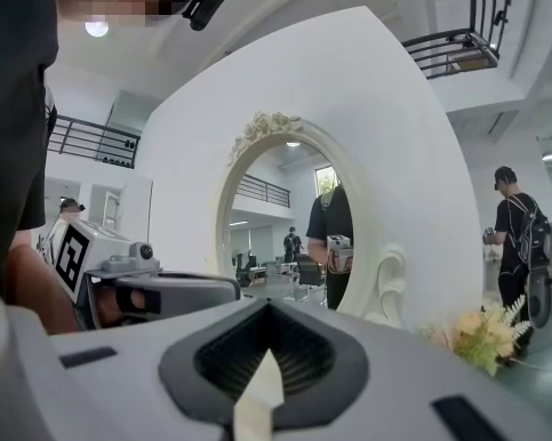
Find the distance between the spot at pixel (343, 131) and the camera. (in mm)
368 millimeters
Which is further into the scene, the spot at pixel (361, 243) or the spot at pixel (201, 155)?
the spot at pixel (201, 155)
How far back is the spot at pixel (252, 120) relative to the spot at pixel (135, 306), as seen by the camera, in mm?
389 millimeters
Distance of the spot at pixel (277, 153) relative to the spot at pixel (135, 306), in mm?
506 millimeters
